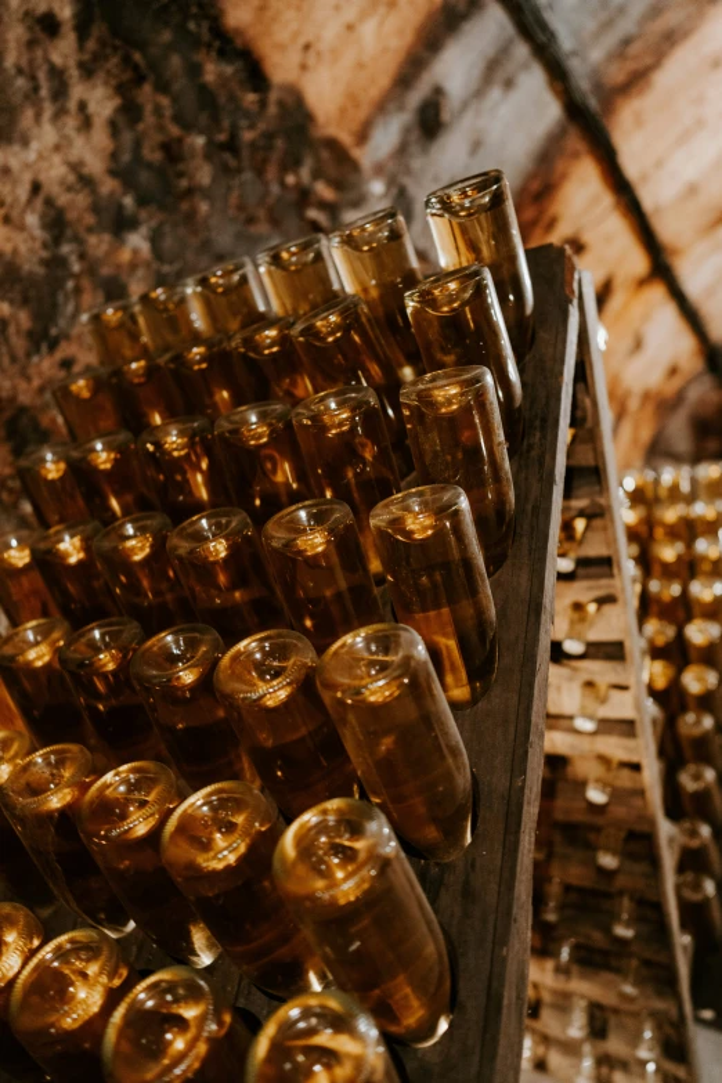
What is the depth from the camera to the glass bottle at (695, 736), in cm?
187.0
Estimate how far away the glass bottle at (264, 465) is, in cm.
103.7
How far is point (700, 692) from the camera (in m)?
1.90
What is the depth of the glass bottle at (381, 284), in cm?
112.3
